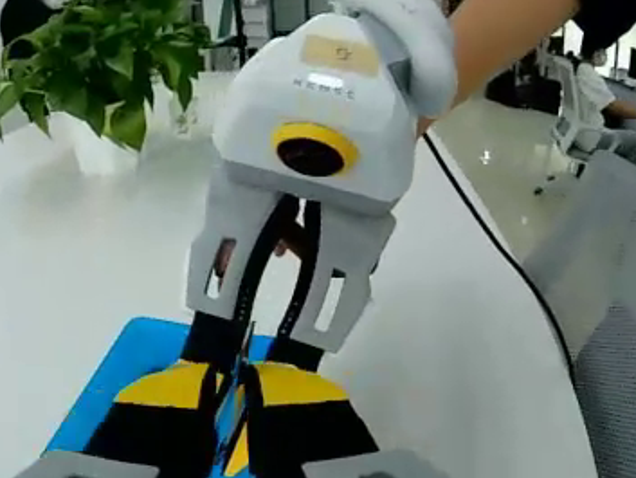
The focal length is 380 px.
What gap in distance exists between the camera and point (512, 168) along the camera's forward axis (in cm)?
294.7

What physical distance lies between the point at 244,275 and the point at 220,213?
2.8cm

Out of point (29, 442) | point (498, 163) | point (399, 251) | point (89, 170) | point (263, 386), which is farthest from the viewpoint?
point (498, 163)

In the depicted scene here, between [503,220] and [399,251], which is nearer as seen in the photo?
[399,251]

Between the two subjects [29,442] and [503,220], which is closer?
[29,442]

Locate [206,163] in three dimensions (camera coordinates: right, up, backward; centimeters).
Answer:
(-19.2, 13.1, -63.1)

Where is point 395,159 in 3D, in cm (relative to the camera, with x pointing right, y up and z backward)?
(2.7, 2.6, -12.5)

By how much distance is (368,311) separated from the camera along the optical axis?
0.347m

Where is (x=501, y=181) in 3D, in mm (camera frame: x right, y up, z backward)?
(1460, 394, -2719)

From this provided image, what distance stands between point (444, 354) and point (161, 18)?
0.574 m

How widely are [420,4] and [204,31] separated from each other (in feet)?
1.831

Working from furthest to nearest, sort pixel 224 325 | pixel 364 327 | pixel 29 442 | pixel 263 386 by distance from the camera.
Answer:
pixel 364 327, pixel 29 442, pixel 224 325, pixel 263 386

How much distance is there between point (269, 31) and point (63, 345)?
19.493ft

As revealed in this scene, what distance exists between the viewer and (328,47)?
0.109m

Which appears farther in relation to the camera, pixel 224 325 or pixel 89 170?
pixel 89 170

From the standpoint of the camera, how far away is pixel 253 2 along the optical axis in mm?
4943

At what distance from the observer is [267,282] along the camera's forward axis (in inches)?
14.75

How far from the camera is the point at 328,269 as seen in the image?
15.9 centimetres

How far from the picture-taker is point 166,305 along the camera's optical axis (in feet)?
1.090

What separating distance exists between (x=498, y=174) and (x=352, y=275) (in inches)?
122.50

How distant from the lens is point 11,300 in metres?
0.298

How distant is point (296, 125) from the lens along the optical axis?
109mm

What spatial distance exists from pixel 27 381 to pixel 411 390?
30.4 centimetres
